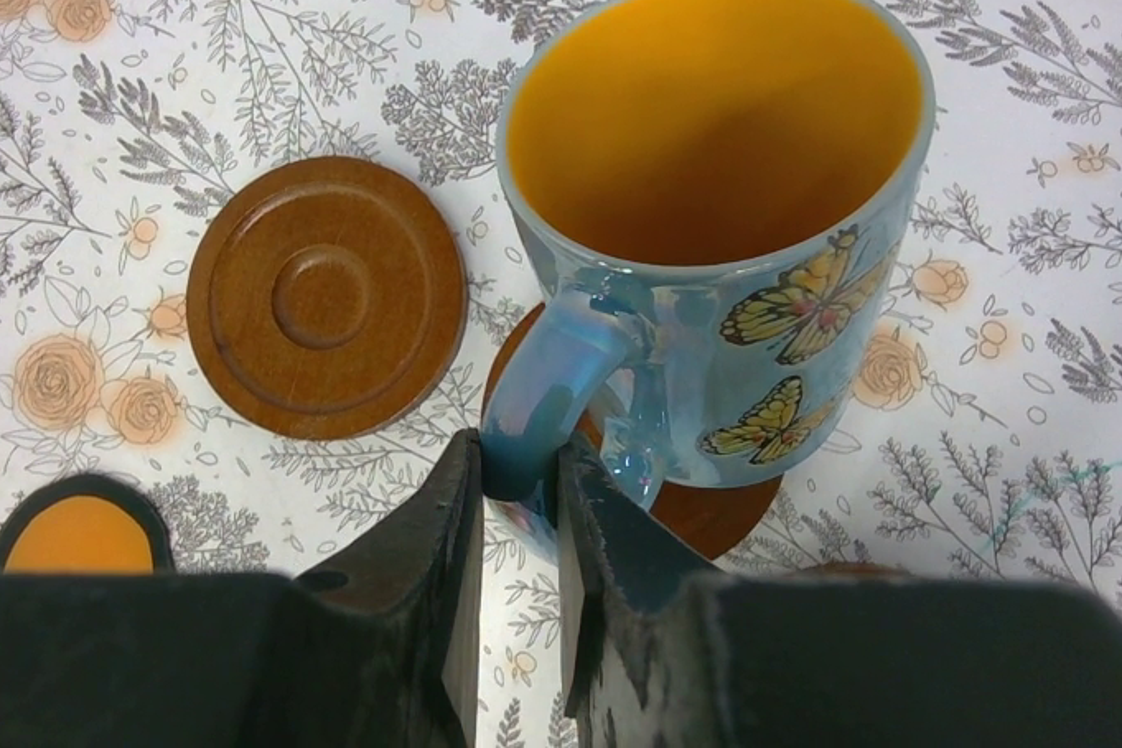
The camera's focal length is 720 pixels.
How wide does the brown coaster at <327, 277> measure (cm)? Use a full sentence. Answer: To grasp the brown coaster at <327, 277>, the gripper must open about 10.8 cm.
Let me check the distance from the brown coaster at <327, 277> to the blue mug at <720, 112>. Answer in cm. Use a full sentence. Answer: The 3D distance between the brown coaster at <327, 277> and the blue mug at <720, 112> comes to 16.6 cm.
